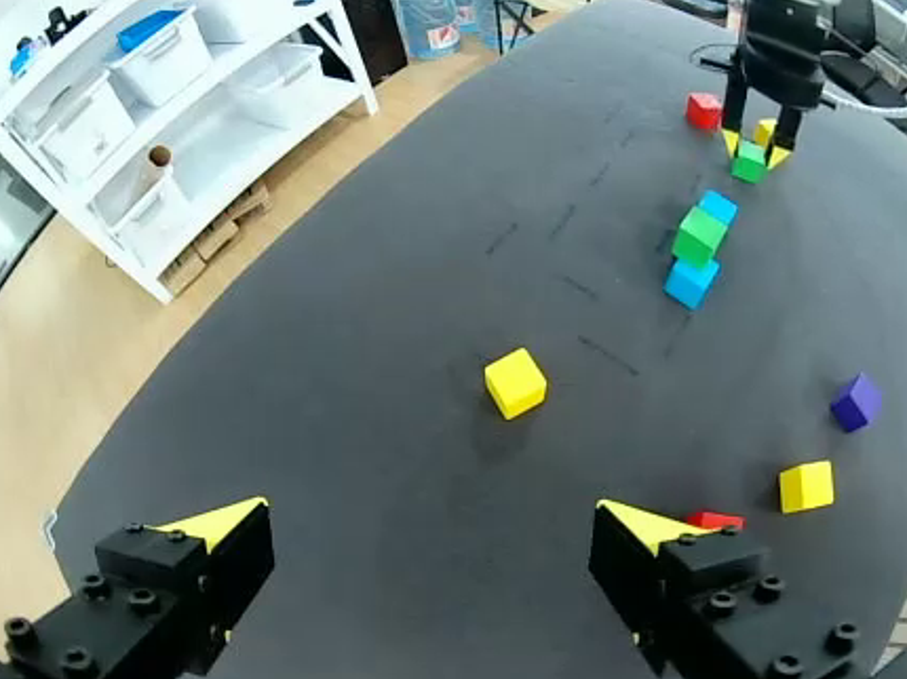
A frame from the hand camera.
1. If the photo were cut along a vertical line running between the blue cube near (688, 283) and the yellow cube near (515, 378), which piece would hold the blue cube near (688, 283), the right or left one?
[A] right
[B] left
[A]
2. Seen by the camera, which item is not farther left, the blue cube near (688, 283) or the yellow cube near (515, 378)?
[A] the blue cube
[B] the yellow cube
[A]
3. With the least rotation, the arm should get the green cube near (701, 230) off the edge of the image. Should the camera yaw right or left?
[A] right
[B] left
[B]
